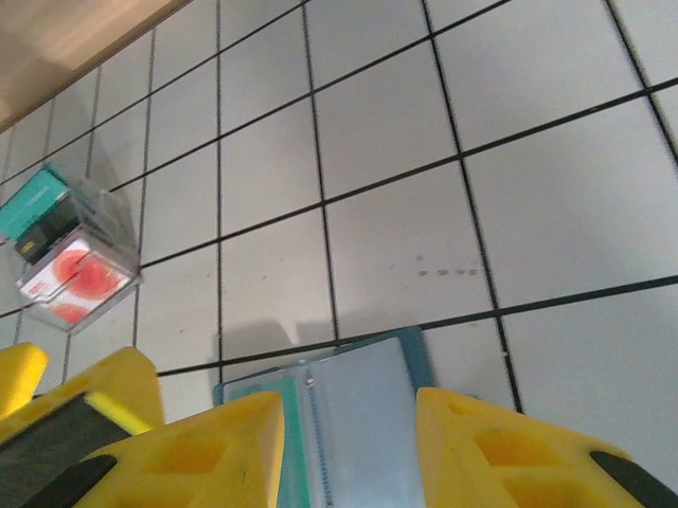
| pixel (324, 449) depth estimate | 24.7 cm. |
| pixel (381, 26) or pixel (568, 386) in front | Pixel (568, 386). |
| distant one of pixel (95, 393), pixel (53, 104) | Pixel (53, 104). |
| d(pixel (191, 373), pixel (381, 26)) | 30.5 cm. |
| estimated depth of pixel (177, 49) | 44.9 cm. |
| pixel (191, 373) z-depth | 32.3 cm. |
